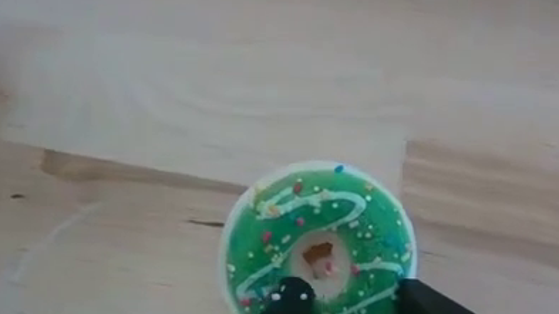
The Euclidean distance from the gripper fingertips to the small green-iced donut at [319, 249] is 0.6 in.
